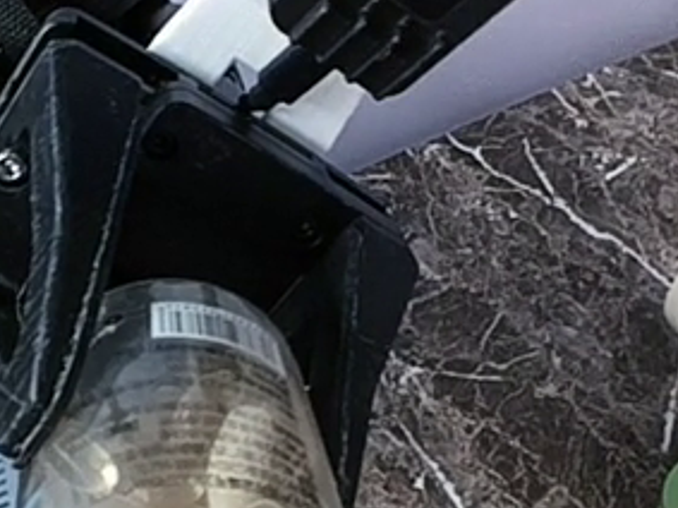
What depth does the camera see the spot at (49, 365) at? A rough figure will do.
11 cm

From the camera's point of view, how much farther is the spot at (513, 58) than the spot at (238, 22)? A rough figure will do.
62 cm

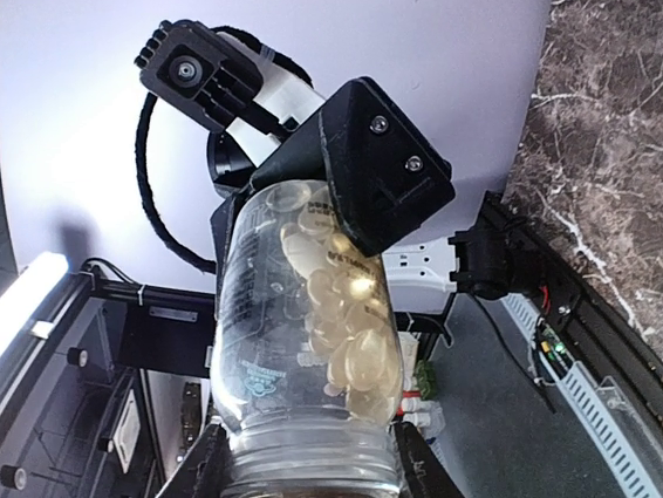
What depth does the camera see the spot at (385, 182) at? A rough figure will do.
16 cm

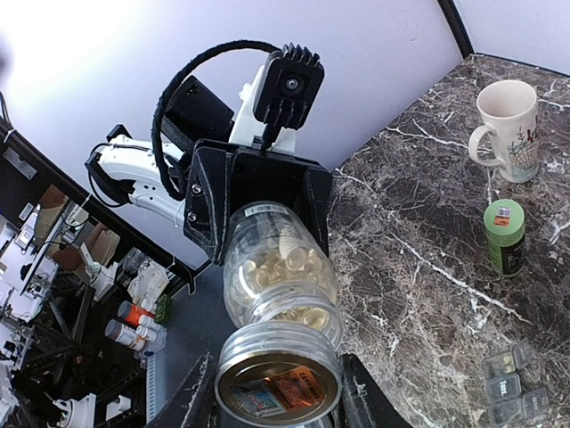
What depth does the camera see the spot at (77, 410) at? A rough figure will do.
65 cm

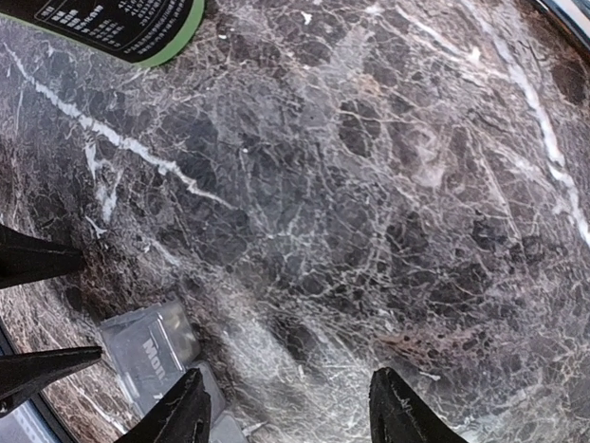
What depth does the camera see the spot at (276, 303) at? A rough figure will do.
12 cm

